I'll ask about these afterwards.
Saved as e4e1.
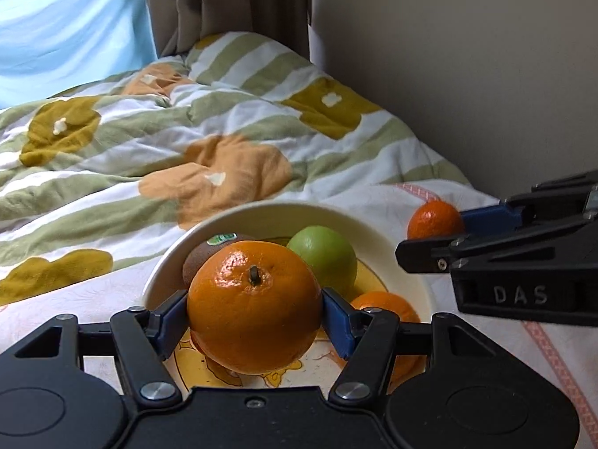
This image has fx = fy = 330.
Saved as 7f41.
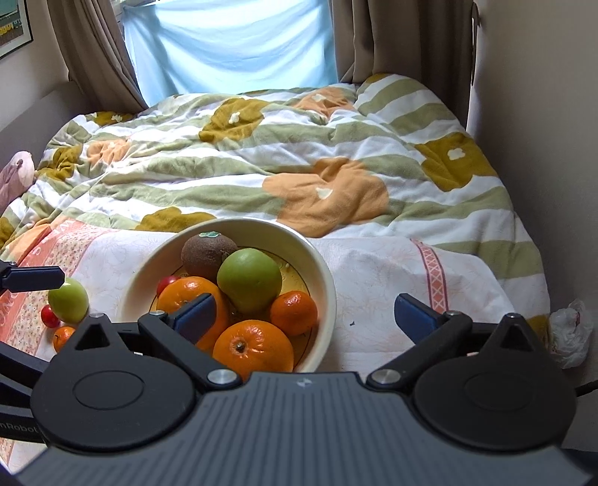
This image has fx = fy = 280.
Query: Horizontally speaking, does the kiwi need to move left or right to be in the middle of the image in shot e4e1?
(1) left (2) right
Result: (2) right
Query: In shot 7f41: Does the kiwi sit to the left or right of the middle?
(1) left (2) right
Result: (1) left
